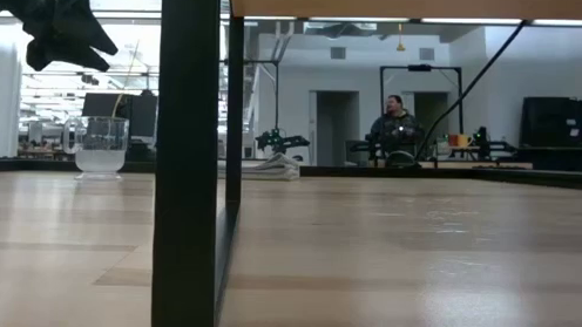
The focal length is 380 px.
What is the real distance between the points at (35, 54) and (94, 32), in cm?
10.3
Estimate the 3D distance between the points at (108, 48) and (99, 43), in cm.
1.2
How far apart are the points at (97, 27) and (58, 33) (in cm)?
7.3
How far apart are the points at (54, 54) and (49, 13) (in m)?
0.055
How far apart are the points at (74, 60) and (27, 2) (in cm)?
8.3
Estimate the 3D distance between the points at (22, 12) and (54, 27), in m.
0.046
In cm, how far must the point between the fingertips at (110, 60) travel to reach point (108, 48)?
2.6
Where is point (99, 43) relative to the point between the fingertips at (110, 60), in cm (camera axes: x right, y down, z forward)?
-0.4, -1.5, -3.1
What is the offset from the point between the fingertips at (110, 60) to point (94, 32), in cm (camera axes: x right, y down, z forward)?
-0.9, -2.9, -3.2
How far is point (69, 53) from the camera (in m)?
0.489
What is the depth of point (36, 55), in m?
0.499
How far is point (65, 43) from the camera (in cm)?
49.2
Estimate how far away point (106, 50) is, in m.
0.463
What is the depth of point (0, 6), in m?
0.453
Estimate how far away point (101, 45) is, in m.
0.460
